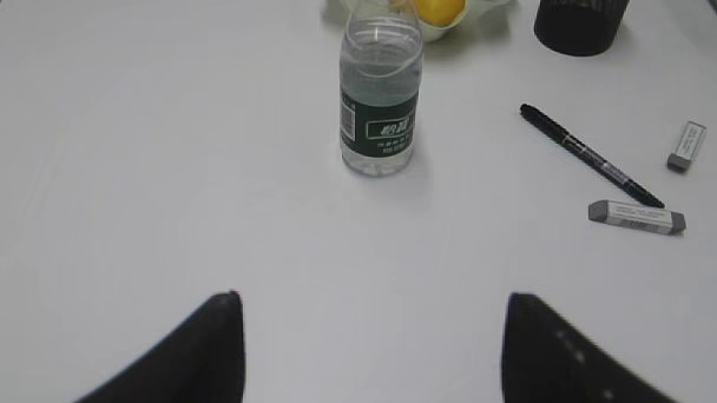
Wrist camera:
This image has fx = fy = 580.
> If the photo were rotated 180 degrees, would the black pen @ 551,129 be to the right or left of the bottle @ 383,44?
left
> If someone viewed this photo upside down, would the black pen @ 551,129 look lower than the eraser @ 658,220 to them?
yes
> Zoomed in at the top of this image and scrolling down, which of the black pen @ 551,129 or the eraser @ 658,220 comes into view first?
the black pen
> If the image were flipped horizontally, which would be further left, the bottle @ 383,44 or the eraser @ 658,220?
the eraser
